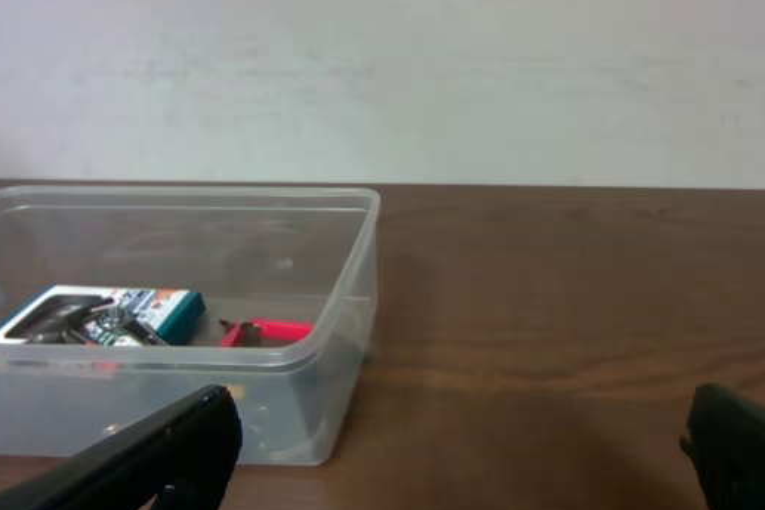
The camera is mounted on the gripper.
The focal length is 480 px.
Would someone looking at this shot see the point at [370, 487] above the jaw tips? No.
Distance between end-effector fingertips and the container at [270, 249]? Looks like 350 mm.
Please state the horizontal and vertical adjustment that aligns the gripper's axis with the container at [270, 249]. The gripper should go 158 mm to the left and 98 mm down.
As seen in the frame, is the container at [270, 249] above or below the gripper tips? In the frame, the container at [270, 249] is above the gripper tips.
